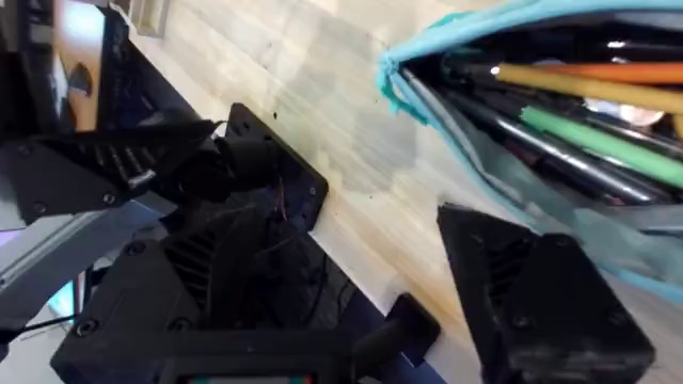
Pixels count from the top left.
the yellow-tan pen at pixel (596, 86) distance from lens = 208mm
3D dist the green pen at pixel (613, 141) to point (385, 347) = 213mm
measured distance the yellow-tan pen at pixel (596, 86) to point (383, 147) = 177mm
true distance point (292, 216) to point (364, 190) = 107mm
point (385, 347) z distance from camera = 307mm
